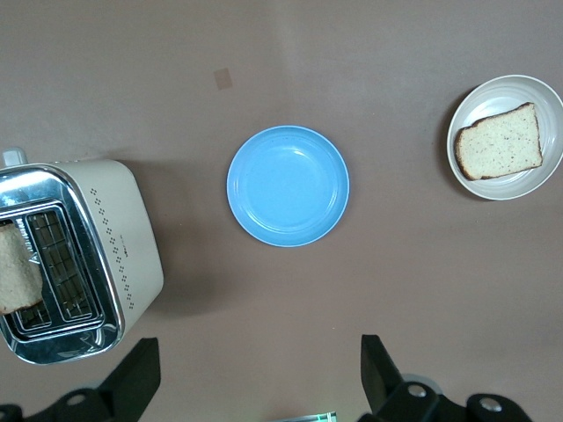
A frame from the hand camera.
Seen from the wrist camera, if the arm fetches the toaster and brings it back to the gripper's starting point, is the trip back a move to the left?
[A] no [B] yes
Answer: A
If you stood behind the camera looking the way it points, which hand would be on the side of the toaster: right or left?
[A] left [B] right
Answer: A
